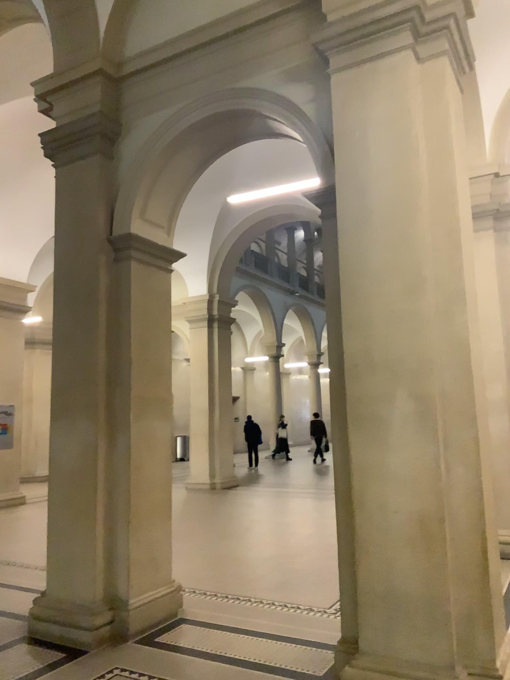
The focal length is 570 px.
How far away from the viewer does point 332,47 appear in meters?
3.80

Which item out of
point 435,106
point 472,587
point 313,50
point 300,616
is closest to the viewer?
point 472,587

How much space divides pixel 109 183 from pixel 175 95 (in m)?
0.93

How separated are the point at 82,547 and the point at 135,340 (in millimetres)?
1700

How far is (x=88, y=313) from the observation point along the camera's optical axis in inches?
188

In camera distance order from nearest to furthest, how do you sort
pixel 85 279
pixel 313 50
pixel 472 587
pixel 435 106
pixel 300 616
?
1. pixel 472 587
2. pixel 435 106
3. pixel 313 50
4. pixel 300 616
5. pixel 85 279

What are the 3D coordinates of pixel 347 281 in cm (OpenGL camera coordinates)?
(59, 32, -359)

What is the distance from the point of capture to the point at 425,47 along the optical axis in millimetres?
3611

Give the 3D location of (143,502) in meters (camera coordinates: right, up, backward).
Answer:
(-0.90, -1.38, -4.62)

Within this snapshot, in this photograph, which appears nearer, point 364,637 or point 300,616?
point 364,637

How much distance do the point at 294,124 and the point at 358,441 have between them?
2307 millimetres

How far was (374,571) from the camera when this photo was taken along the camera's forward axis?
10.9ft

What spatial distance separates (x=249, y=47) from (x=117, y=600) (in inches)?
172

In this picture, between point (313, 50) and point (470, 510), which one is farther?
point (313, 50)

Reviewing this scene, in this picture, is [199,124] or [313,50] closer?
[313,50]

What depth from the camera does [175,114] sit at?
4629 mm

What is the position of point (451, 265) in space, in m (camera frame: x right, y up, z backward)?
(1.22, 0.41, -3.50)

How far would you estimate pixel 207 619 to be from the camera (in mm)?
4453

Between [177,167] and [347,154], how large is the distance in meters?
1.82

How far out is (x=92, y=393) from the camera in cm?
467

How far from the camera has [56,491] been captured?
4.67 meters

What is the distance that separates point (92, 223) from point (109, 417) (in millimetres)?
1652

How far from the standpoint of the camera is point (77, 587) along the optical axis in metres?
4.39
